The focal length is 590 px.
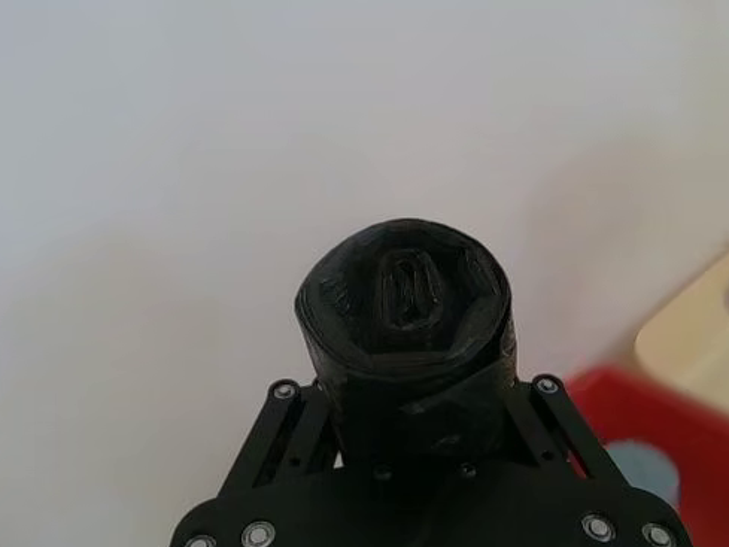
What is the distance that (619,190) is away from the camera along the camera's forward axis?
0.411 meters

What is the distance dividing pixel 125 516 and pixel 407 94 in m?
0.246

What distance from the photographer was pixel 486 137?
336mm

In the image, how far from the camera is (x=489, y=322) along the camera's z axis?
11.2cm

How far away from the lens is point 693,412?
0.364 m

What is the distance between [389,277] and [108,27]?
0.597 ft

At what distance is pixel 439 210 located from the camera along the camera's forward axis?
0.332 m

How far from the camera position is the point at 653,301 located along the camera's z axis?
464mm

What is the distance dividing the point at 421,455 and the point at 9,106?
205mm

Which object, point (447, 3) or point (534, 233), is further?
point (534, 233)

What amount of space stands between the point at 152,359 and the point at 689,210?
419mm

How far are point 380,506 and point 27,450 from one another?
0.666ft

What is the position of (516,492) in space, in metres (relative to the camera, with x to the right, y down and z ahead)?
(0.029, 0.042, 0.110)

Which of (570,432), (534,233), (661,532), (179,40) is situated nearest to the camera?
(661,532)

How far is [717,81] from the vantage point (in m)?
0.446

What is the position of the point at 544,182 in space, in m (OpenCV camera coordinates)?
(0.116, -0.058, 0.370)

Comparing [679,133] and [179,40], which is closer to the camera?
[179,40]

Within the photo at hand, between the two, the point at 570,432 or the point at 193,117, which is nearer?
the point at 570,432

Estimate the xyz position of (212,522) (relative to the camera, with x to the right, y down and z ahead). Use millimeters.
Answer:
(-27, 45, 108)

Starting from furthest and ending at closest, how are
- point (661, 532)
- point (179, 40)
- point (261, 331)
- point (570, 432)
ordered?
point (261, 331)
point (179, 40)
point (570, 432)
point (661, 532)

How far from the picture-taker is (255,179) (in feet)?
0.918

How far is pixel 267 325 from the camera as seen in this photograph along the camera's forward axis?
1.000 ft

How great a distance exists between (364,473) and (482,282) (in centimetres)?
4.5
